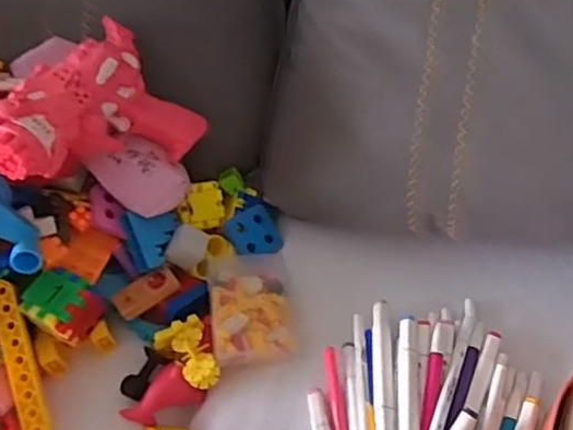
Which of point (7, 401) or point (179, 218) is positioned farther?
point (179, 218)

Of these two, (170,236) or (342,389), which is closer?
(342,389)

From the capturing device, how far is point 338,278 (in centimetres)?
67.8

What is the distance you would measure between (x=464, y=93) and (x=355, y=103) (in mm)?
119

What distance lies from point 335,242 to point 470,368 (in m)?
0.203

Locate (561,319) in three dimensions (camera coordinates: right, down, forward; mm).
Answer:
(270, 103, 618)

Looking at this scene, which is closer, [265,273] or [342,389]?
[342,389]

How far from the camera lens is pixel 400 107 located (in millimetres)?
649

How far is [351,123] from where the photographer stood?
0.673 m

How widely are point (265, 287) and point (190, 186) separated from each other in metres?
0.132

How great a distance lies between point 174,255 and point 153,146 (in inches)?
4.31

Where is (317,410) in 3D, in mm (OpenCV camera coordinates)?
(28, 178, 600)

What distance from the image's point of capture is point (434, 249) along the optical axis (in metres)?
0.691

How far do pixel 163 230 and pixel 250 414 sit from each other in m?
0.200

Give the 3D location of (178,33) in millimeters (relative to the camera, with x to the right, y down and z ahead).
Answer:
(-112, -192, 726)

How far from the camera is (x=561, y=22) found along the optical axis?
1.803 ft

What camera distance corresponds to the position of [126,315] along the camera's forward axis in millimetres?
653

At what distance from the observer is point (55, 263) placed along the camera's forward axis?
644 millimetres

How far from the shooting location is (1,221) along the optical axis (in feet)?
1.978

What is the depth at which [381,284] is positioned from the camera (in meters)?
0.671

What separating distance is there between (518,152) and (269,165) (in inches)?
10.46
